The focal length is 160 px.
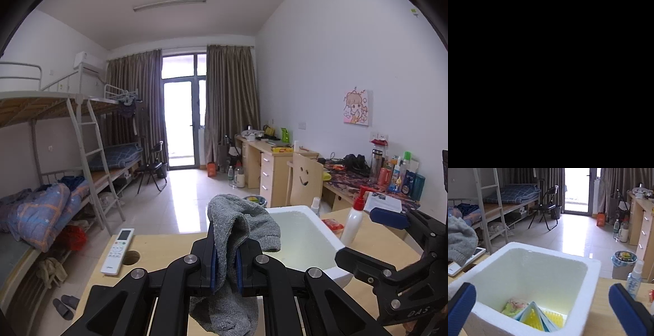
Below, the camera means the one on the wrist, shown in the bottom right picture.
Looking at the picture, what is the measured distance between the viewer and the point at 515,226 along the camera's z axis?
9.818 feet

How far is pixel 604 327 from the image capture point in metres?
0.313

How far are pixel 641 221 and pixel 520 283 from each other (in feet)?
7.546

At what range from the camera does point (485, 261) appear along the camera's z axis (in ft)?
0.808

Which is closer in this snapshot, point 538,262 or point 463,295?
point 463,295

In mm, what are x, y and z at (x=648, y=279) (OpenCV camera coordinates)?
(833, 253, 1175)

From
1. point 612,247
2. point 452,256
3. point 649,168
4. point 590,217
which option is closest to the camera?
point 452,256

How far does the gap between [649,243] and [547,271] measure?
1480 millimetres

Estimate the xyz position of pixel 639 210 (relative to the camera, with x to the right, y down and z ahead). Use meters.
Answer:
(1.291, -0.571, 2.006)

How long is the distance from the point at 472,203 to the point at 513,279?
6.659ft

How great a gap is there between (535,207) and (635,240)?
79.04 inches

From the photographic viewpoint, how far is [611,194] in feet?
9.985

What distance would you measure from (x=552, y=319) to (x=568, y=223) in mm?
2983

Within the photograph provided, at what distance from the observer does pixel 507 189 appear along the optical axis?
3.249 m

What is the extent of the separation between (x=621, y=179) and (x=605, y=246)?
5.490 feet

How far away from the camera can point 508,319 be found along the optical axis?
15.2cm

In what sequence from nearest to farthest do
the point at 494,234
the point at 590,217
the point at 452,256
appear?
1. the point at 452,256
2. the point at 494,234
3. the point at 590,217

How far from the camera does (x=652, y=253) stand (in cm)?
140.3

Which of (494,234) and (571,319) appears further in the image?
(494,234)

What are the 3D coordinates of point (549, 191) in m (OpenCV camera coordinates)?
(-0.025, -1.024, 2.614)

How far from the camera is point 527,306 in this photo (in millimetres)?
255

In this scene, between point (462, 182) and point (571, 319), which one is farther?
point (462, 182)

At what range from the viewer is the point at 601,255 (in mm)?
2083
